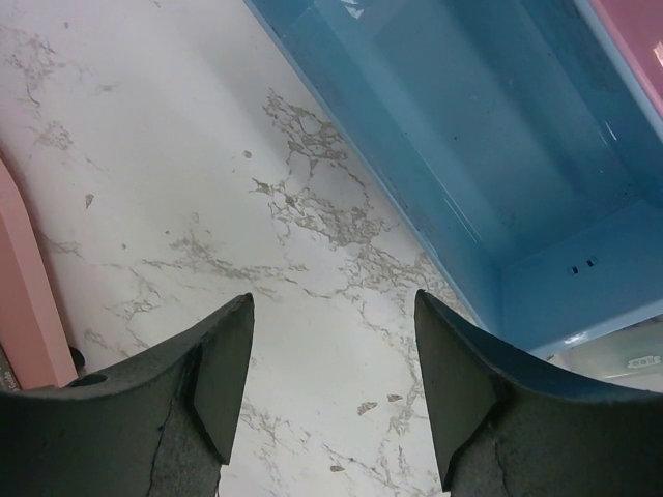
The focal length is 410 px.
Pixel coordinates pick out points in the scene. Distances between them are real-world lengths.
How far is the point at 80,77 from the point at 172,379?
24.0cm

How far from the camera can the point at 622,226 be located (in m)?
0.16

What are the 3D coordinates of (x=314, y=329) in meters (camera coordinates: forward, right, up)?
(0.250, -0.014, -0.049)

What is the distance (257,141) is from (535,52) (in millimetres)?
138

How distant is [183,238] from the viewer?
0.842 feet

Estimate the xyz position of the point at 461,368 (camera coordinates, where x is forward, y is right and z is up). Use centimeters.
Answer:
(9.2, 2.8, -2.7)

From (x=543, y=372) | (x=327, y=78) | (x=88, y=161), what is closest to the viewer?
(x=543, y=372)

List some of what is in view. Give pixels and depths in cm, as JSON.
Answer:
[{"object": "empty light blue bin", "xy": [497, 155], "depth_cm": 18.4}]

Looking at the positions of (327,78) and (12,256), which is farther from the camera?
(12,256)

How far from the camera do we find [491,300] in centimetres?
16.5

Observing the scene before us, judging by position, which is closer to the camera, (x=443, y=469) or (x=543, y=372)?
(x=543, y=372)

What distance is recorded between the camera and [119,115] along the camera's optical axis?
241mm

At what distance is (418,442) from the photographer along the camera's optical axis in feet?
0.84

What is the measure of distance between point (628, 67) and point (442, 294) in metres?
0.14

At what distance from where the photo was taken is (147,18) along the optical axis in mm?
215

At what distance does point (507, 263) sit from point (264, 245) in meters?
0.13

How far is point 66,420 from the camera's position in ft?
0.16

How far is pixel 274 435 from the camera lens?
0.955ft
